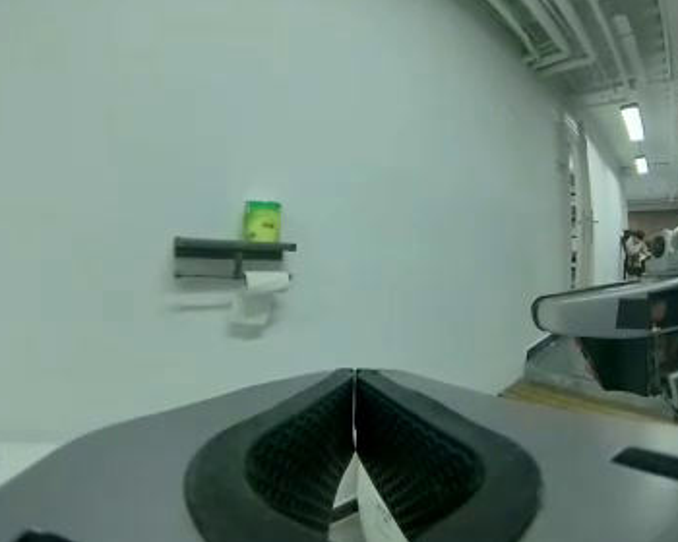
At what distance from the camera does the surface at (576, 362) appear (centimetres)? 172.3
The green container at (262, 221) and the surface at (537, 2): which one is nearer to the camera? green container at (262, 221)
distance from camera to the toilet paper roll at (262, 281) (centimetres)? 69.7
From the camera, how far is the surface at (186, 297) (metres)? 0.693
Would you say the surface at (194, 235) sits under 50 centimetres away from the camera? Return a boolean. False
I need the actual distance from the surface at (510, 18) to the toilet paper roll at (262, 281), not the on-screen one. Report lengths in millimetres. 2089
